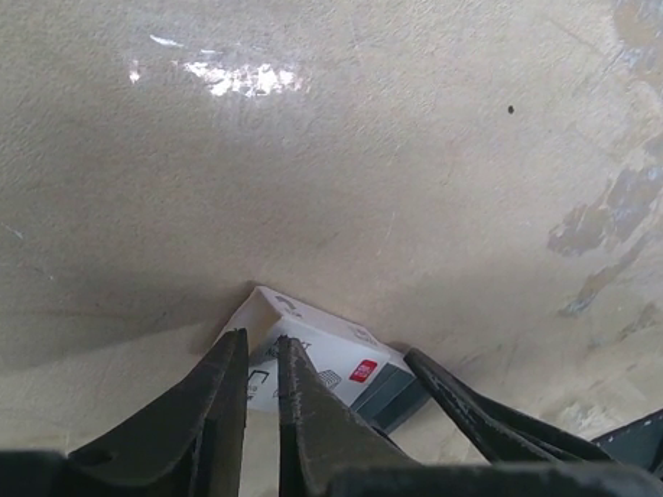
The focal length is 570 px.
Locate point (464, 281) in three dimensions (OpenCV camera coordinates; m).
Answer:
(0.048, 0.012, 0.209)

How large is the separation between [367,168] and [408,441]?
0.296 ft

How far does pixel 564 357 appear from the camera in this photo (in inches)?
11.48

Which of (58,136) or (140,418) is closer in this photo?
(140,418)

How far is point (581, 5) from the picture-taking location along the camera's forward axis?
0.530 feet

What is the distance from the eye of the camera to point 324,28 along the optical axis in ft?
0.413

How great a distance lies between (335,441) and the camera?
0.267 ft

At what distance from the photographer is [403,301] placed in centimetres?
19.7

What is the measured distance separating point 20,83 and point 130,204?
0.035 meters

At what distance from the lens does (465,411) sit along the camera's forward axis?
0.593 feet

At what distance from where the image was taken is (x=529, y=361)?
27.4 centimetres

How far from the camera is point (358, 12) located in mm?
128

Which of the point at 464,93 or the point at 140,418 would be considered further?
the point at 464,93

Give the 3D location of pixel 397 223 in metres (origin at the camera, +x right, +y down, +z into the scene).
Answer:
(0.020, -0.008, 0.174)

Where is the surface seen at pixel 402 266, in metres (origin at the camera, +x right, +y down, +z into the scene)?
(0.023, 0.006, 0.186)

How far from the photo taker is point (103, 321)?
13.9 centimetres

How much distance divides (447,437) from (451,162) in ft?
0.524

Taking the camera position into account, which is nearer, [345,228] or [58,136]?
[58,136]

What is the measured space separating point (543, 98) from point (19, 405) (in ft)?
0.566

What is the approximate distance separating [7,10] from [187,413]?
0.076 m

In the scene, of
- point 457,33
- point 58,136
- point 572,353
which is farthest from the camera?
point 572,353

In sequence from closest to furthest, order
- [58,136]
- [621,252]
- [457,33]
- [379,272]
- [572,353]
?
[58,136] → [457,33] → [379,272] → [621,252] → [572,353]
